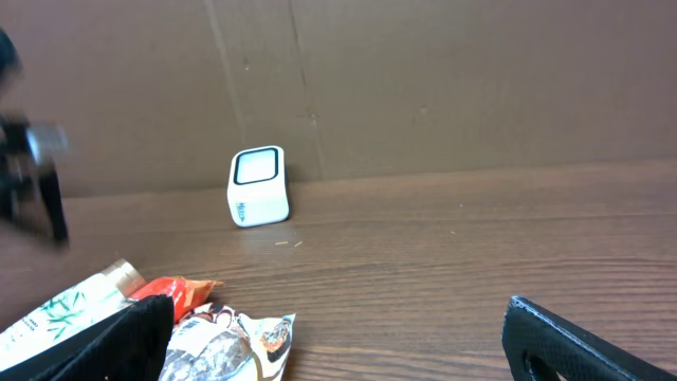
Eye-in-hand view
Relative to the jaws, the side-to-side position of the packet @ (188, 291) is 15 cm to the left.
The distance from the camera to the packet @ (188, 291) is 36 cm.
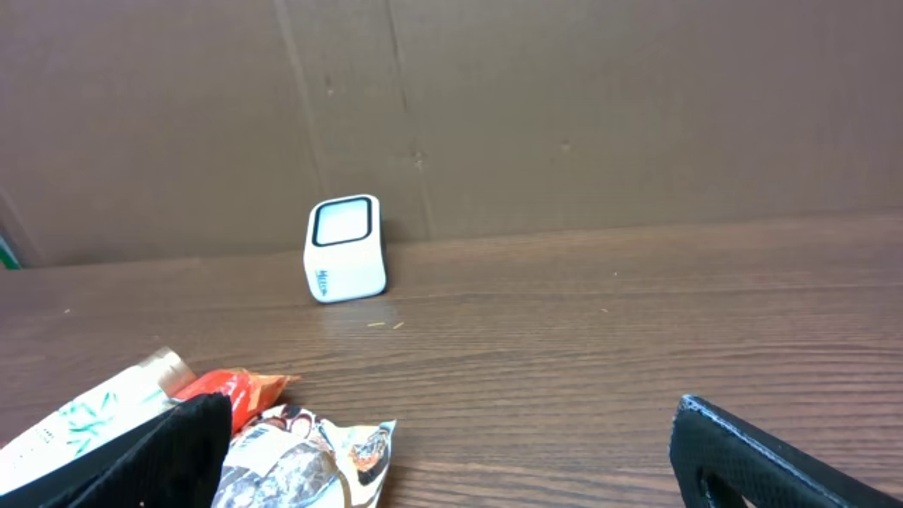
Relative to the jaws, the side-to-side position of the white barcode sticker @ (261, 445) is 12 cm to the left.
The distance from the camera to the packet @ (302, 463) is 28 cm.
